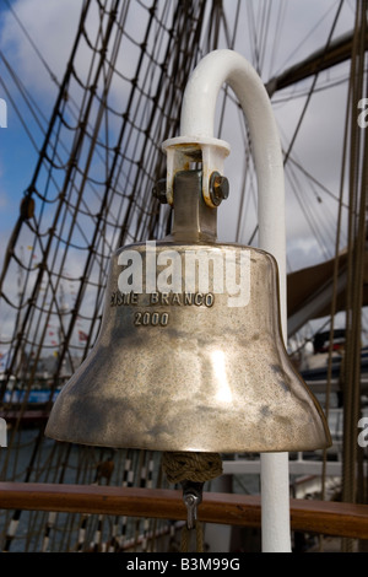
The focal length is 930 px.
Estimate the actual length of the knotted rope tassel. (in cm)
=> 6.2
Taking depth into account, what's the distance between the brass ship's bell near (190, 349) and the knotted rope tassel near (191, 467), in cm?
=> 14.6
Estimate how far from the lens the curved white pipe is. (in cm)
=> 125.3
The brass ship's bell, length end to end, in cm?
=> 26.9
